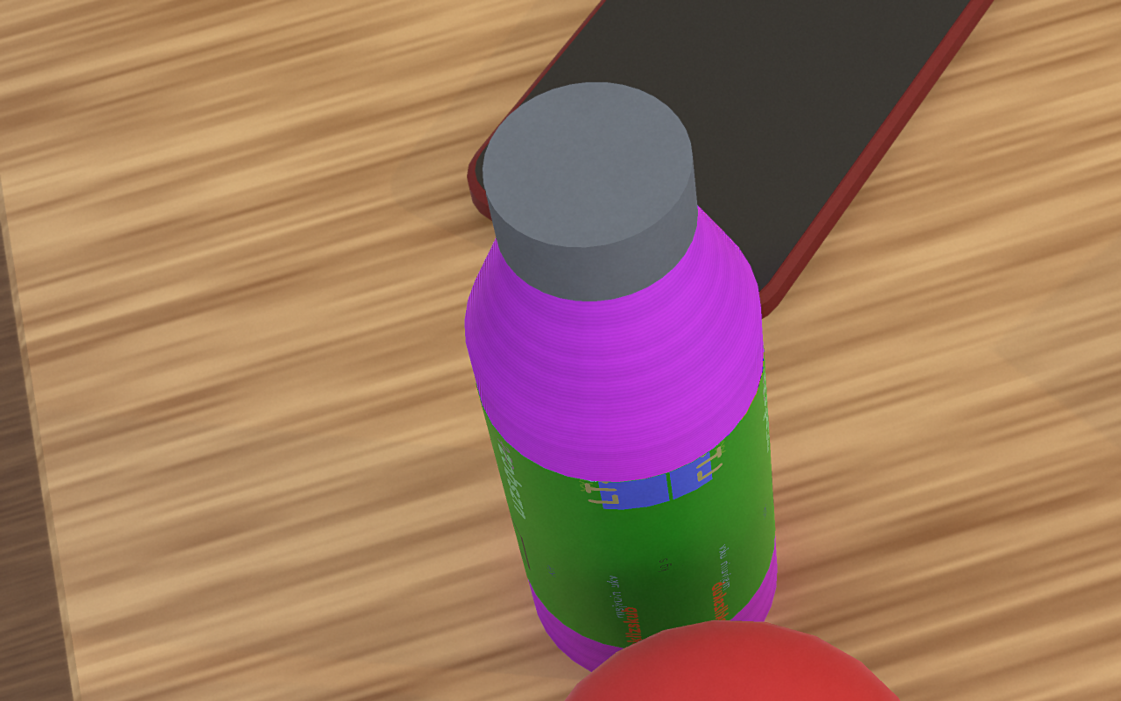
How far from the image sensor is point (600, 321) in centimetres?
31.6

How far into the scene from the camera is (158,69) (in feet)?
1.634

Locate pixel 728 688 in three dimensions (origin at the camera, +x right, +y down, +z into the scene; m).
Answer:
(0.025, 0.051, 0.328)

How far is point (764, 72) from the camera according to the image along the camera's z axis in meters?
0.466

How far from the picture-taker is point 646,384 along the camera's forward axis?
323 millimetres

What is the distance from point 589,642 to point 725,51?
0.476 feet

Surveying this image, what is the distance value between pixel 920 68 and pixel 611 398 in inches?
6.62

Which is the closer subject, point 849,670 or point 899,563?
point 849,670

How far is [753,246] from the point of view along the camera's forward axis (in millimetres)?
441

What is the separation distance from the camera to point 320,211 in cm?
46.9

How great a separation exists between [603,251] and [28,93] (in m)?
0.238

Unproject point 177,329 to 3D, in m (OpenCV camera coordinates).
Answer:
(-0.080, -0.004, 0.456)

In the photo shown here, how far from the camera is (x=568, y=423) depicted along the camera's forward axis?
0.328 meters

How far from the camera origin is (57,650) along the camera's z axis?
114.7cm

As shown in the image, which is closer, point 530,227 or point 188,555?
point 530,227

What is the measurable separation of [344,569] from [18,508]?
82.2 cm

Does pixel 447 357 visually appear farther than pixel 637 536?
Yes

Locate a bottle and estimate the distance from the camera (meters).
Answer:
[621,375], 0.322 meters
